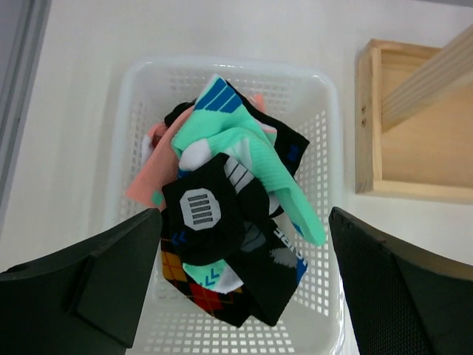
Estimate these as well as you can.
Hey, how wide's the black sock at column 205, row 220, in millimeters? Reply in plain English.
That'd be about 82 mm.
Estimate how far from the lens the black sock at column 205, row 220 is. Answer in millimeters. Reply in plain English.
It's 330 mm away.
